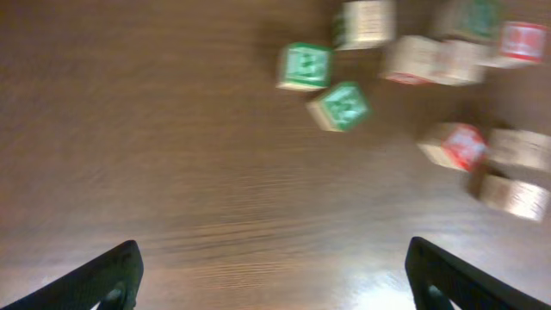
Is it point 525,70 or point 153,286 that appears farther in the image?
point 525,70

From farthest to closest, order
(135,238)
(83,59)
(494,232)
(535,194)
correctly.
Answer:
1. (494,232)
2. (535,194)
3. (135,238)
4. (83,59)

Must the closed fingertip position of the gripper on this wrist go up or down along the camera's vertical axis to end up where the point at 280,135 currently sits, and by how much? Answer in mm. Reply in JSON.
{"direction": "up", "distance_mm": 52}

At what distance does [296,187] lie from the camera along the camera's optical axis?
0.835 ft

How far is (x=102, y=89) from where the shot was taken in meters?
0.222

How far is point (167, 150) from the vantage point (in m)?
0.235

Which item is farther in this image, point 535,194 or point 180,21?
point 535,194

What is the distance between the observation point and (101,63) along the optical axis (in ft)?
0.722

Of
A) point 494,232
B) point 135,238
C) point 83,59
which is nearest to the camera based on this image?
point 83,59

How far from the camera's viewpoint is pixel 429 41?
0.224 metres

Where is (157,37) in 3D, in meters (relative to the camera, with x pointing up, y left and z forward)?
(0.096, 0.096, 0.224)

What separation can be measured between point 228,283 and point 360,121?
19.2 centimetres

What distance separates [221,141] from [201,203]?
57 millimetres

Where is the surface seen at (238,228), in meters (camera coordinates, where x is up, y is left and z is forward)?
(-0.065, 0.034, 0.251)

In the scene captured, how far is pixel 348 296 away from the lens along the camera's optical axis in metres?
0.274

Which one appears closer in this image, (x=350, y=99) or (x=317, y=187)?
(x=350, y=99)

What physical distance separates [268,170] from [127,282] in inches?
6.67

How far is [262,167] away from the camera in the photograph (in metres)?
0.248

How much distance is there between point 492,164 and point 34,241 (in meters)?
0.428

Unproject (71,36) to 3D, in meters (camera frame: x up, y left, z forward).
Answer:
(0.093, 0.160, 0.215)

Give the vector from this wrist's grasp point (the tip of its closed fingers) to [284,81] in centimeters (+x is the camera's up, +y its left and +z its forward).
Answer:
(9.1, -0.7, 11.9)

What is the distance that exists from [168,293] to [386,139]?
0.800ft

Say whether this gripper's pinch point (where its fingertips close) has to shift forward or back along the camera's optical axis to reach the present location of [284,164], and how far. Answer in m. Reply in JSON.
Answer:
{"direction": "forward", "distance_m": 0.155}

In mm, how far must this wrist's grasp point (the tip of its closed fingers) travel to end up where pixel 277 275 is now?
184

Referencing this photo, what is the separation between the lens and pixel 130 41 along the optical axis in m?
0.221

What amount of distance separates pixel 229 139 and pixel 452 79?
197 millimetres

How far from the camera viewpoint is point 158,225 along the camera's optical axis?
24.0cm
